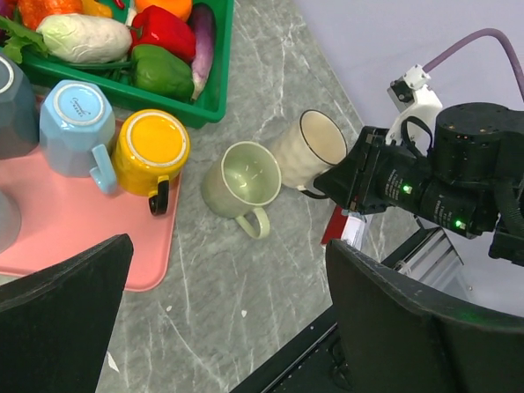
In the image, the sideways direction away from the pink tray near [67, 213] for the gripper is right.
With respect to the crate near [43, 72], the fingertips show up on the right side of the frame.
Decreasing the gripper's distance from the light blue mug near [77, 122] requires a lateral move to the left.
